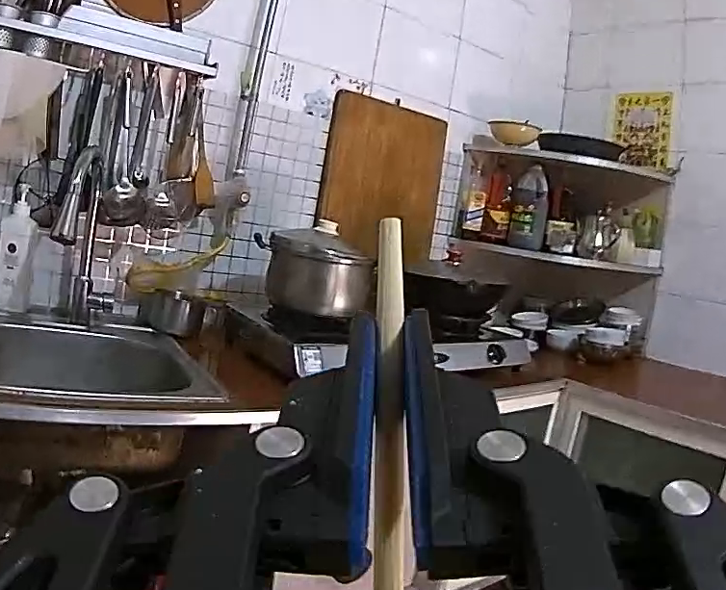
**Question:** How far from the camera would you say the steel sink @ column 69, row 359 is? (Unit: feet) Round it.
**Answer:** About 3 feet

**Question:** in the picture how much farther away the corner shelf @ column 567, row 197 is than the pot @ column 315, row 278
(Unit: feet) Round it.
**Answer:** About 2 feet

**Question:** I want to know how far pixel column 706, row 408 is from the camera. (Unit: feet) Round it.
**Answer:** About 4 feet

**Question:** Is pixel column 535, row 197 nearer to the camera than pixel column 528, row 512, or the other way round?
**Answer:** Pixel column 528, row 512

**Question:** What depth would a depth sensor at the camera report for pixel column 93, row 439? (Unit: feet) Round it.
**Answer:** About 3 feet

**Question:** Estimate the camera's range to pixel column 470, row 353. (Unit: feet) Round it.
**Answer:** About 5 feet

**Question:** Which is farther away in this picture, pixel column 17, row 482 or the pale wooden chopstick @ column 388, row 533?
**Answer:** Pixel column 17, row 482

